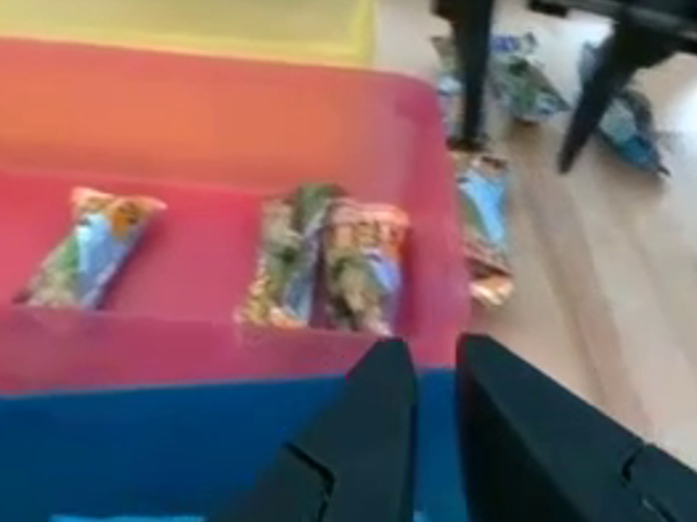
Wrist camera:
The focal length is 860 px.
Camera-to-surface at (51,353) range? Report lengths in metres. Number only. 0.238
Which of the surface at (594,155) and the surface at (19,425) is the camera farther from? surface at (594,155)
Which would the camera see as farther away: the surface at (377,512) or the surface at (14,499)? surface at (14,499)
